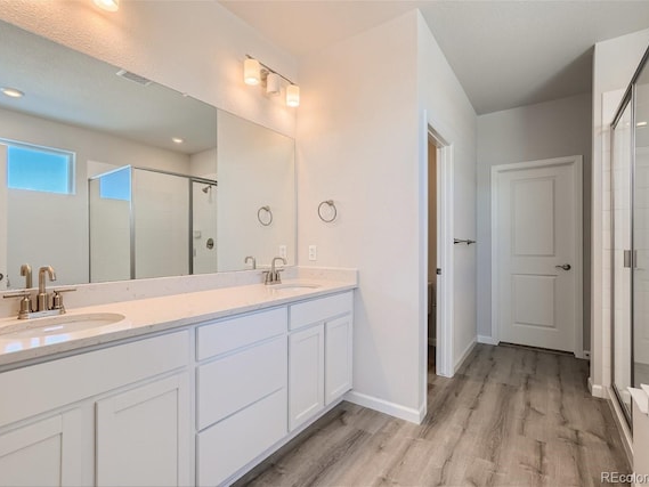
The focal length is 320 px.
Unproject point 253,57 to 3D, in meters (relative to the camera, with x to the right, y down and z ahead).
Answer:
(-0.51, -1.32, 2.29)

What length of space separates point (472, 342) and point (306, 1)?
11.8 ft

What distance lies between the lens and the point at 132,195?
5.57 feet

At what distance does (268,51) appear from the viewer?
2.41m

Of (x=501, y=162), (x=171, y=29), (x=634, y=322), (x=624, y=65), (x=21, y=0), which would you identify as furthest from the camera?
(x=501, y=162)

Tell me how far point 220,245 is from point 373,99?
1464mm

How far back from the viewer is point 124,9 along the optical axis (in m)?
1.57

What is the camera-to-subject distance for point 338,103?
2455mm

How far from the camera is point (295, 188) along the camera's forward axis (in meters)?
2.66

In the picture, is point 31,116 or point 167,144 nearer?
point 31,116

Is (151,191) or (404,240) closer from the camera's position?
(151,191)

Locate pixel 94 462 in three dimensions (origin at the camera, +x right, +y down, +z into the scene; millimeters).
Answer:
(-729, 692, 989)

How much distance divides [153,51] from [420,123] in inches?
64.2

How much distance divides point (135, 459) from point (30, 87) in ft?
5.11

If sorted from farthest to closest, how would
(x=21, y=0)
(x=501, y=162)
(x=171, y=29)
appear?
1. (x=501, y=162)
2. (x=171, y=29)
3. (x=21, y=0)

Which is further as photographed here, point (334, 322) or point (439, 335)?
point (439, 335)

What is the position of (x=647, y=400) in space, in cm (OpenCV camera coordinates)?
(135, 66, 143)

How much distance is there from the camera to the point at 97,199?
1.53 m

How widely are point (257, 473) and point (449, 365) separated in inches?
75.4

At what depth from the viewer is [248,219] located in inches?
92.4

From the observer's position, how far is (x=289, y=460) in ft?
5.66

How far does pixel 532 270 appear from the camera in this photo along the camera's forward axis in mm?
3736

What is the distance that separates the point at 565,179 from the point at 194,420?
4.05 m
